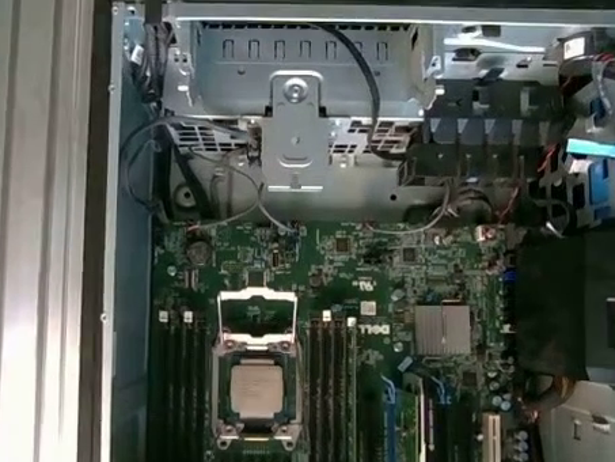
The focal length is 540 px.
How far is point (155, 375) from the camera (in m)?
0.459
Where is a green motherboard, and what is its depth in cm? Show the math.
Pixel: (384, 366)
Endpoints: (149, 386), (509, 397)
Size in the image = sqrt((509 - 149)**2 + (397 - 386)**2) = 360 px
True size ~ 30.5 cm
Depth = focal length * true size / size in the image = 540 * 30.5 / 360 = 45.8 cm
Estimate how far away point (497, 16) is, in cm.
32.8
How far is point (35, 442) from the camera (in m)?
0.478
